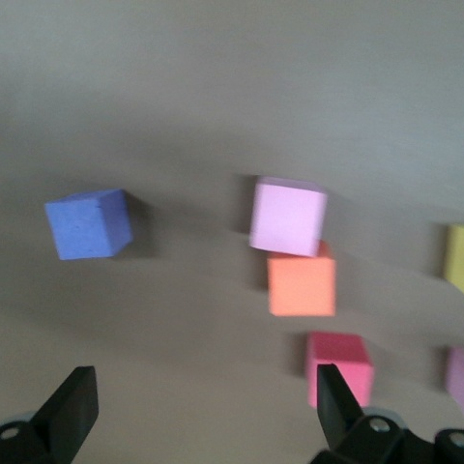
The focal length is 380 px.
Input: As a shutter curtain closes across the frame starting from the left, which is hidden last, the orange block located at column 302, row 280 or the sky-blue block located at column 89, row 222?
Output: The orange block
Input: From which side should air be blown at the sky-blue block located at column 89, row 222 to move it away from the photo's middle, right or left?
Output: Right
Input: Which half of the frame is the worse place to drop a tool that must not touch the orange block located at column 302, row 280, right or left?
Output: Right
